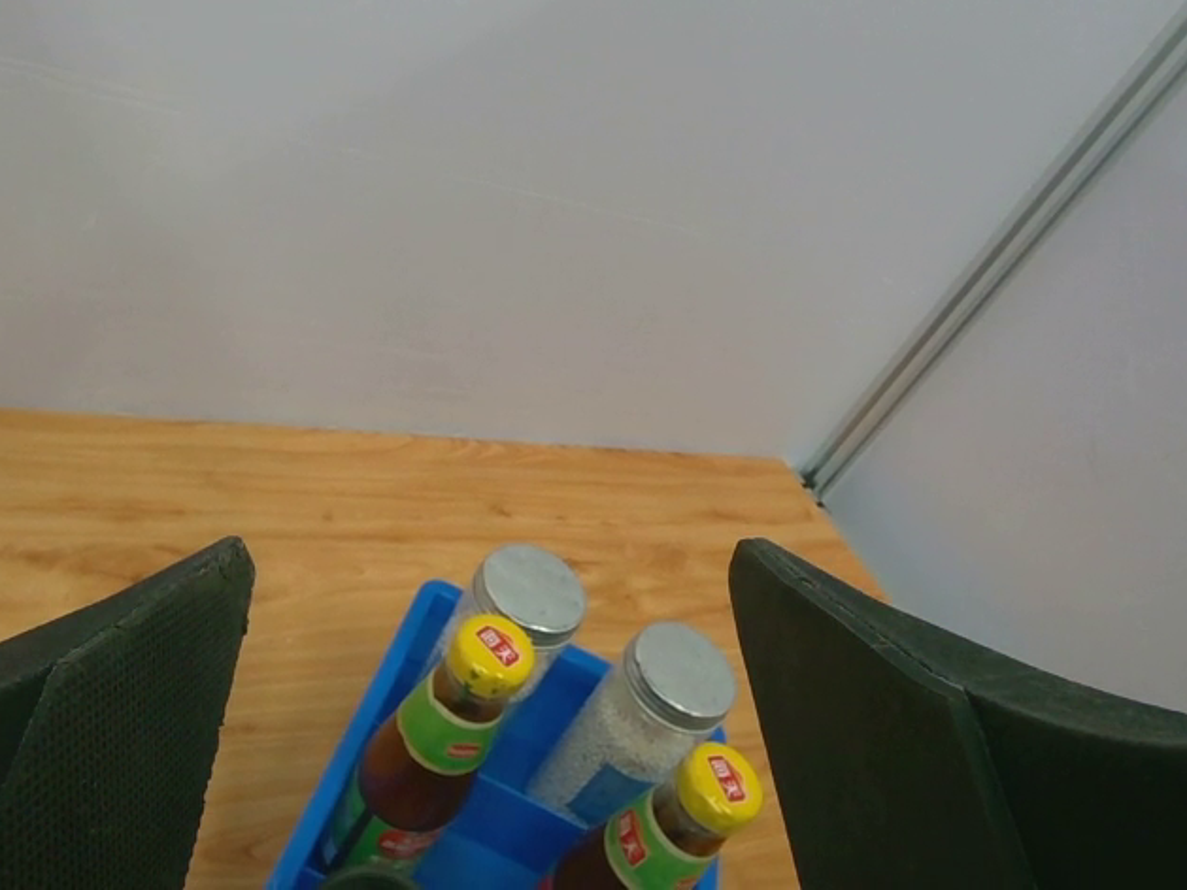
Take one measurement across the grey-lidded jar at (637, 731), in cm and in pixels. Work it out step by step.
Real span ~ 12.4 cm
Edge pixels: (573, 817), (707, 639)
Span in pixels = sqrt((707 - 573)**2 + (817 - 639)**2) = 223 px
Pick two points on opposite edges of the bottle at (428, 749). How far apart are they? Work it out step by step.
Real span ~ 4.5 cm
Edge pixels: (381, 726), (475, 773)
Span in pixels = sqrt((475 - 381)**2 + (773 - 726)**2) = 105 px
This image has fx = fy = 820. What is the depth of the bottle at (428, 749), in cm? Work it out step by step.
Distance from the camera = focal length * real span / span in pixels = 820 * 4.5 / 105 = 35.1 cm
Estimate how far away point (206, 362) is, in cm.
59.3
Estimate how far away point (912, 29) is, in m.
0.592
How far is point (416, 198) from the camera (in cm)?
55.7
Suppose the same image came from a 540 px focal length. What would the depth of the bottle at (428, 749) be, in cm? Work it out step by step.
Distance from the camera = focal length * real span / span in pixels = 540 * 4.5 / 105 = 23.1 cm
